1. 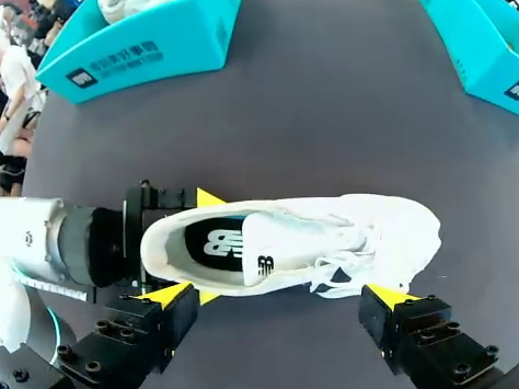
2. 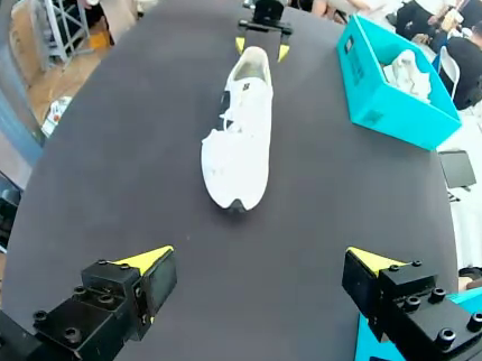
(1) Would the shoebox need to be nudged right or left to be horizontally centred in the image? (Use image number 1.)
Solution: right
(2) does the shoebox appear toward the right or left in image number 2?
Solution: right
